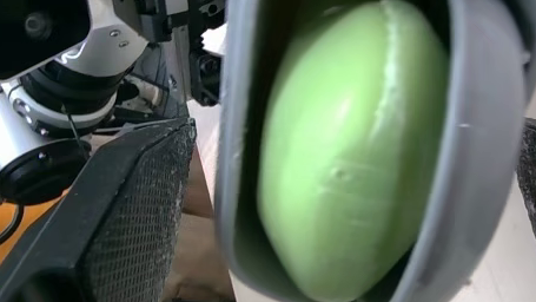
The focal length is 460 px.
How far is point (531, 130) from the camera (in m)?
0.086
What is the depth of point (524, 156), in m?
0.090
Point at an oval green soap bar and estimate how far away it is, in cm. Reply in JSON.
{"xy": [355, 117], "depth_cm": 5.7}
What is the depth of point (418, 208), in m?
0.063
